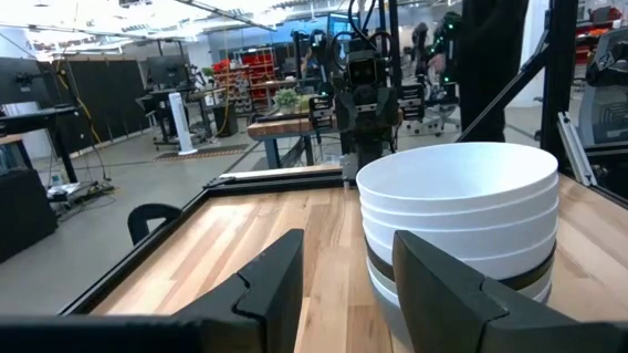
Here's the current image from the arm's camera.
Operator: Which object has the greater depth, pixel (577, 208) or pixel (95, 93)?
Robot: pixel (95, 93)
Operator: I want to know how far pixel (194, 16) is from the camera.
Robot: 4.82 m
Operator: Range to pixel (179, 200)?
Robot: 3.25 m
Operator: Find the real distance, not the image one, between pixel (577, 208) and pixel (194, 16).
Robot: 5.21 m
